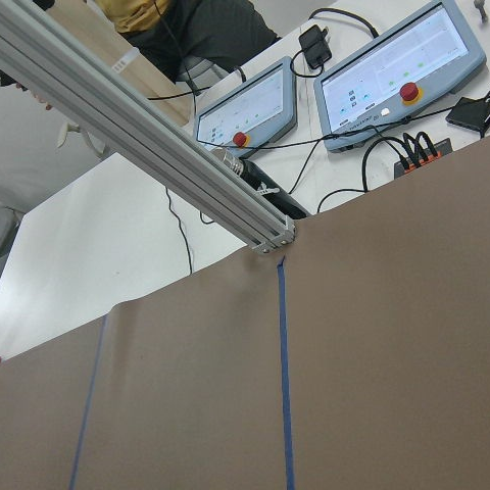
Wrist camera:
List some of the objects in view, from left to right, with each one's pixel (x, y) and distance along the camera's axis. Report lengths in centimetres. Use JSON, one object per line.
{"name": "red plastic object", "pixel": [240, 139], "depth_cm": 99.2}
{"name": "black cylinder", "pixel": [251, 174], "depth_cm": 67.0}
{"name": "black power adapter", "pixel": [316, 52], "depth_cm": 102.4}
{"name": "red plastic object", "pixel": [408, 92], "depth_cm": 75.4}

